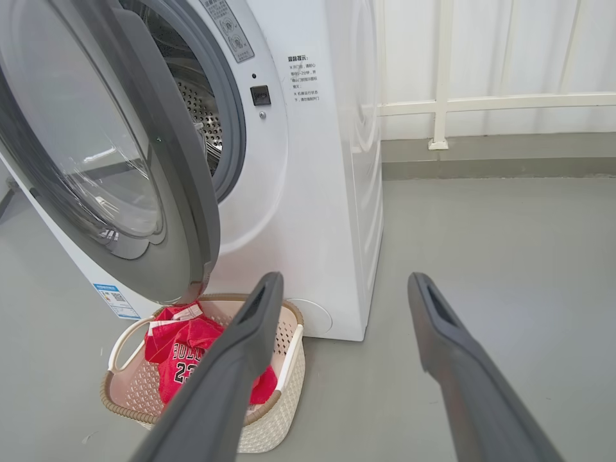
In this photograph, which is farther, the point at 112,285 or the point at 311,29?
the point at 112,285

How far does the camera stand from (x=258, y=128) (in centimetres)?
44.4

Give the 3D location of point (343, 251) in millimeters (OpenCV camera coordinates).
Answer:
(56, 32, 495)

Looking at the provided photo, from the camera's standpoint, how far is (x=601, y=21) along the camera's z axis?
99.8cm

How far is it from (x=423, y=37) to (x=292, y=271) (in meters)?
1.155

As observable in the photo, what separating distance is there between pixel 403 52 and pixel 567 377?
1243 mm

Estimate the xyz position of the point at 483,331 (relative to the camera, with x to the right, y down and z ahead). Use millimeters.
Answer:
(365, 209, 609)

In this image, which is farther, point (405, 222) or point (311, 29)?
point (405, 222)

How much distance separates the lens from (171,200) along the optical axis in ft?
0.945

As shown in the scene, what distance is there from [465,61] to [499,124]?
1.081ft

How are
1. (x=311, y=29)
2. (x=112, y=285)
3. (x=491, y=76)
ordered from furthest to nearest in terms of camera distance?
(x=491, y=76)
(x=112, y=285)
(x=311, y=29)

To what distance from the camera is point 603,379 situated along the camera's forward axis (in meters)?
0.477

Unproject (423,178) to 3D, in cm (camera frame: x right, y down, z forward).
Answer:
(46.0, -21.2, 124.4)

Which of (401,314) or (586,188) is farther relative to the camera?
(586,188)

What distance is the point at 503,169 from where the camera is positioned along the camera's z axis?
3.714 feet

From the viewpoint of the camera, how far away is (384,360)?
0.599 metres

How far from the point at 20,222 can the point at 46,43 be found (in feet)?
5.015

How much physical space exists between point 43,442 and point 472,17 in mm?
1719

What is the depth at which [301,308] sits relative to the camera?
0.601m

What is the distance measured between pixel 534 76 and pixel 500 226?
690 millimetres

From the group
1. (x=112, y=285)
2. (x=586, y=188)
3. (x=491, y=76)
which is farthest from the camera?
(x=491, y=76)

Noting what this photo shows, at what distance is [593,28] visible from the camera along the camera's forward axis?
1015mm

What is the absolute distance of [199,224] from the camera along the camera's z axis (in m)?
0.303
